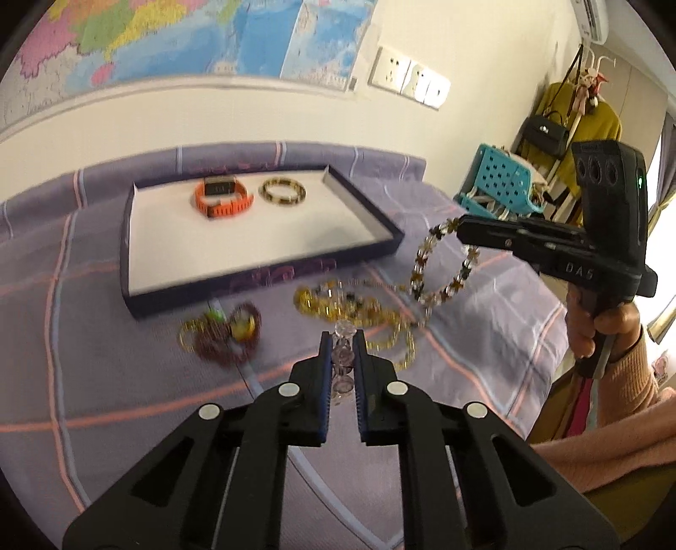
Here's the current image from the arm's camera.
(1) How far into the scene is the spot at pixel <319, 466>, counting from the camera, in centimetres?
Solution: 13.3
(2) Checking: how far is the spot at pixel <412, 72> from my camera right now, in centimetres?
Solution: 41.8
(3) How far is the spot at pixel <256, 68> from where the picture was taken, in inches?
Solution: 11.2
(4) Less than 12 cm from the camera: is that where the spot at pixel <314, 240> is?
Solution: No.
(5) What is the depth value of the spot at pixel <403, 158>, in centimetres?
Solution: 58.0
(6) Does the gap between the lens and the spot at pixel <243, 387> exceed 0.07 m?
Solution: Yes.
